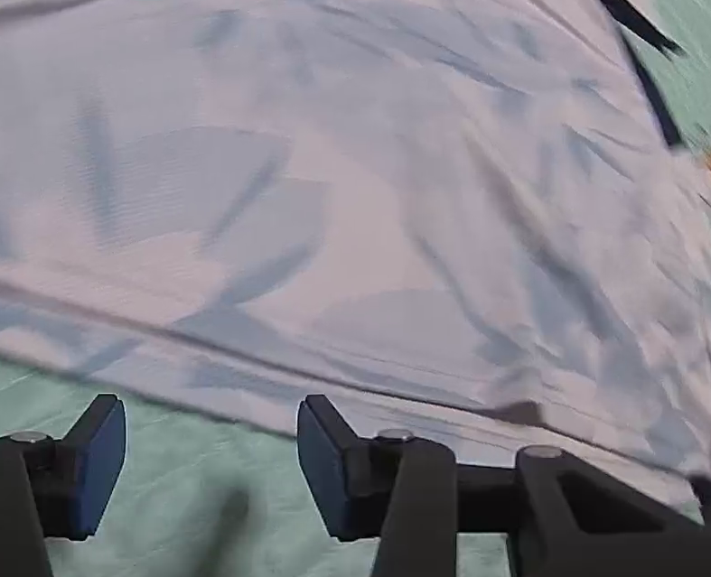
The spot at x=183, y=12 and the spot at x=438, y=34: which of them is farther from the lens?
The spot at x=438, y=34.
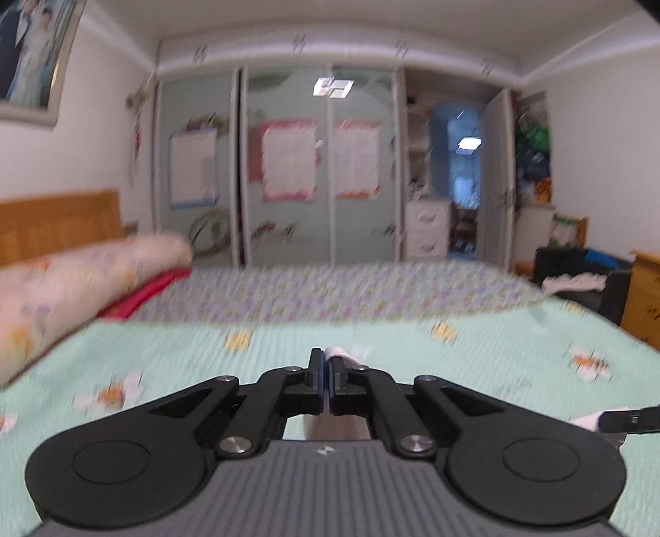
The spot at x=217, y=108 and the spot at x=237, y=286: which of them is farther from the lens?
The spot at x=217, y=108.
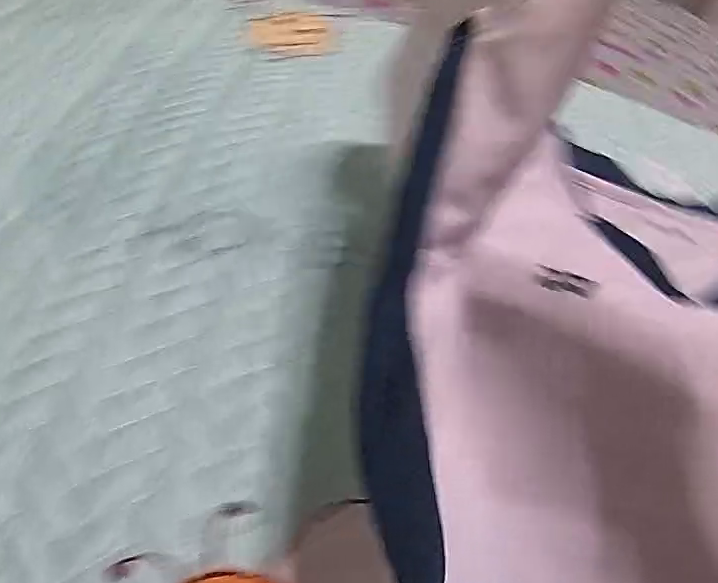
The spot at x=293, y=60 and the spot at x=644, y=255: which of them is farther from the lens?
The spot at x=293, y=60.
